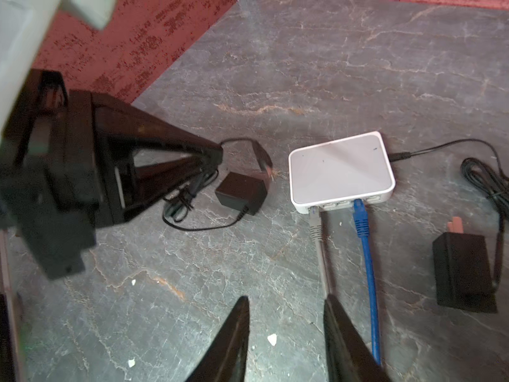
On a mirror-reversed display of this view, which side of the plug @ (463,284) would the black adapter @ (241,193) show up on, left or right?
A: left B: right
B
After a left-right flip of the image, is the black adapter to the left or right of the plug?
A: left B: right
B
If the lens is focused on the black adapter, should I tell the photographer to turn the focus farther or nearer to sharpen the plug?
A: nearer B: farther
A
